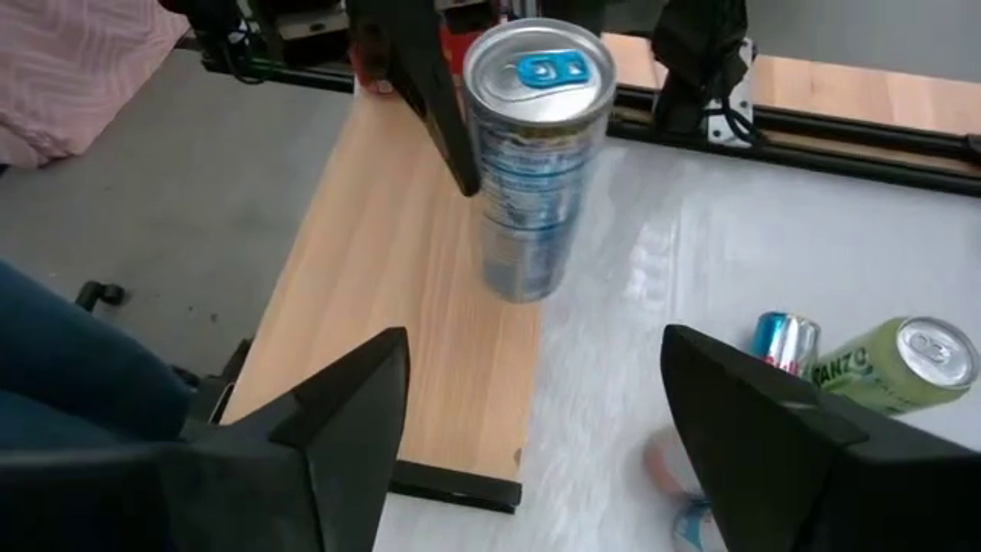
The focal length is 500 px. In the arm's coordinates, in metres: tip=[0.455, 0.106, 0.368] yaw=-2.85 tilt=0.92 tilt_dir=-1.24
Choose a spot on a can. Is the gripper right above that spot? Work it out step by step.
Can: at (528, 161)
Going straight down, the gripper lands at: (526, 528)
Gap right in the picture ≈ 0.002 m
Gap up in the picture ≈ 0.086 m
Picture right, in the arm's axes = (cos(yaw), sin(yaw)) = (cos(-2.85), sin(-2.85)) = (-0.958, -0.287)
Picture up, in the arm's axes = (-sin(yaw), cos(yaw)) = (0.287, -0.958)
Move = gap right × picture right + gap up × picture up = 0.002 × (-0.958, -0.287) + 0.086 × (0.287, -0.958) = (0.023, -0.083) m
New position = tip + move = (0.455, 0.106) + (0.023, -0.083) = (0.478, 0.023) m
Distance to move = √(0.023² + (-0.083)²) = 0.086 m
Lined up (within 0.02 m)? 0.086 ≥ 0.02, so no
